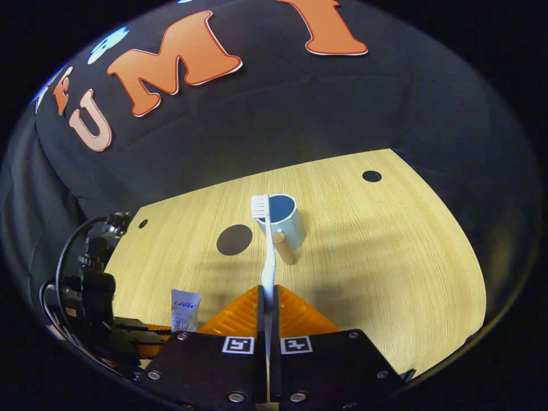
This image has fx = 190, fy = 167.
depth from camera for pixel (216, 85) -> about 34.3 centimetres
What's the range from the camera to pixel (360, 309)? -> about 21.8 centimetres
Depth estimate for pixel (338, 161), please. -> about 53.5 centimetres
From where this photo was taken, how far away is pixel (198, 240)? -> about 45.4 centimetres
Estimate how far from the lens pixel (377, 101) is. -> about 36.6 centimetres
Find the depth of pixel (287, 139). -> about 49.9 centimetres
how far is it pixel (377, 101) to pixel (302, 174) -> about 34.5 centimetres
